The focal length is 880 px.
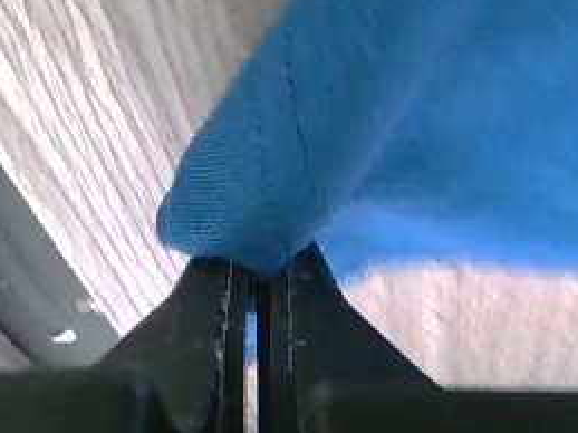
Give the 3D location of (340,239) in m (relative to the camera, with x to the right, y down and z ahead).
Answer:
(0.011, 0.005, 0.183)

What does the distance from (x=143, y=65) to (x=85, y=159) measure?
0.100 feet

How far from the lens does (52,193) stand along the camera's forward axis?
0.567ft

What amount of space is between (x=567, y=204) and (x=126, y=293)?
10.5cm

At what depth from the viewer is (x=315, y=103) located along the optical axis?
13.4cm

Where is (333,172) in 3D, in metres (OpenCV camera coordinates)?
(0.007, -0.007, 0.139)

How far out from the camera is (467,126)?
0.153 metres

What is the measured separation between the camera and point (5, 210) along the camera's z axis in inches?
8.25

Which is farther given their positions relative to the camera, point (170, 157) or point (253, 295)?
point (170, 157)

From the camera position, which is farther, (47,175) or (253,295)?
(47,175)

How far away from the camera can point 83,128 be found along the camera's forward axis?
0.155 metres

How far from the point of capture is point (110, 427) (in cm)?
3.6

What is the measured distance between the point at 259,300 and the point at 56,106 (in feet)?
0.204

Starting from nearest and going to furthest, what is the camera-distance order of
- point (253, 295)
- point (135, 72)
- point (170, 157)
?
point (253, 295) → point (135, 72) → point (170, 157)

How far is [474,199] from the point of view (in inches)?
6.72

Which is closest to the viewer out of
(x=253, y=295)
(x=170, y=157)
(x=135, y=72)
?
(x=253, y=295)

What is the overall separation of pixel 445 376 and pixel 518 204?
0.115m

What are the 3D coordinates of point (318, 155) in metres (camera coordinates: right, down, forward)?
(0.005, -0.010, 0.136)

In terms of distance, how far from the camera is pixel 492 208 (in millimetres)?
174

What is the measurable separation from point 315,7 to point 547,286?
126 mm

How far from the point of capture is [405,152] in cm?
15.7
